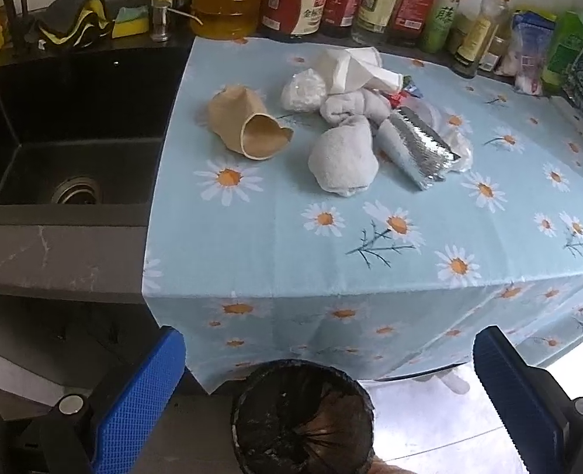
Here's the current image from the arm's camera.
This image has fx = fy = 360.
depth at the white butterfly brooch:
no white butterfly brooch in this image
the black liner depth from viewpoint:
26 in
crushed brown paper cup position in the image:
column 246, row 124
the daisy tablecloth near column 389, row 249 → the point at column 165, row 71 length:
17 in
